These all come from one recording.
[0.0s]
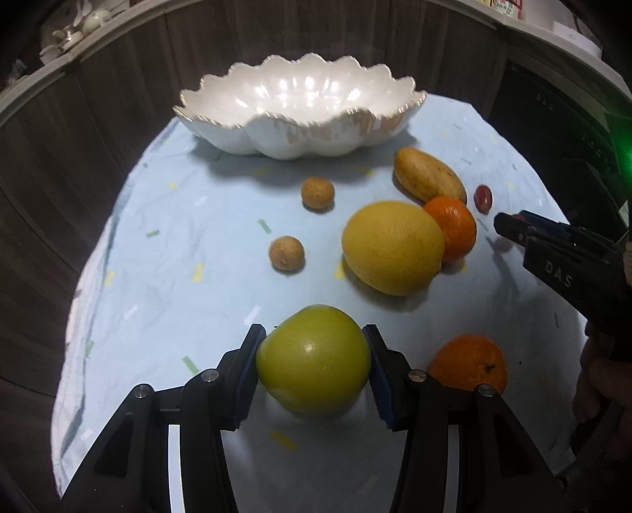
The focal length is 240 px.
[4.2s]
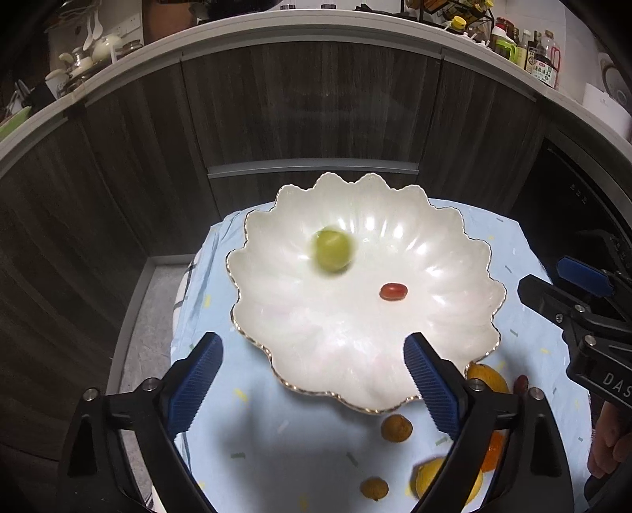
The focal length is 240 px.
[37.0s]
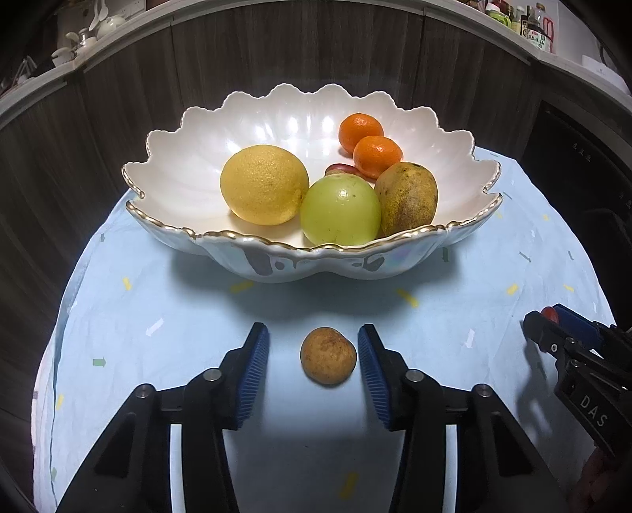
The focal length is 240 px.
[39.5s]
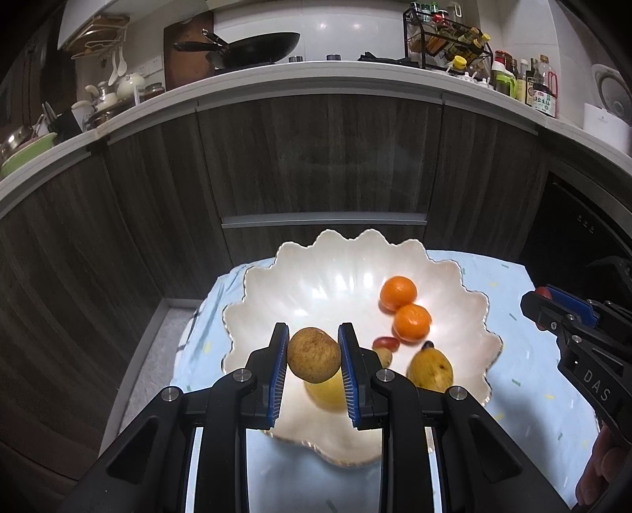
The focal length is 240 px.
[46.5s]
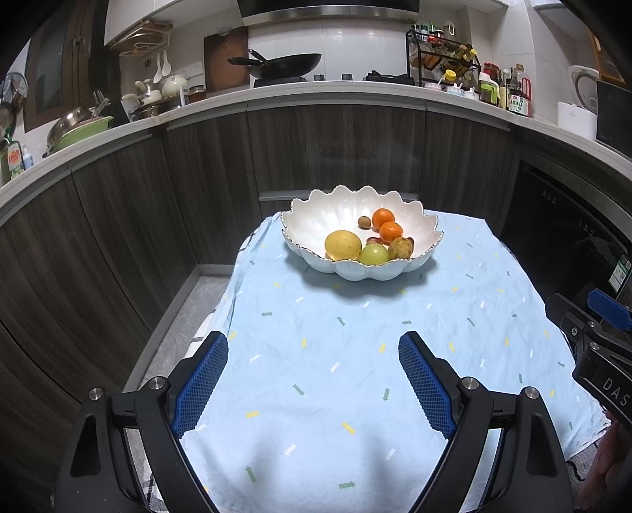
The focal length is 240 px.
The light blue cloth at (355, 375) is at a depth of 250mm.
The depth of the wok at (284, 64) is 686mm.
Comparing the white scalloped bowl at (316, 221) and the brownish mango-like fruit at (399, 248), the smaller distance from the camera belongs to the brownish mango-like fruit.
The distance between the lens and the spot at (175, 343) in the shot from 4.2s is 223mm.
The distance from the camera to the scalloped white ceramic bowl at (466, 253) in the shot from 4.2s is 250mm.
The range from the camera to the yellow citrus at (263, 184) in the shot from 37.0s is 127mm.
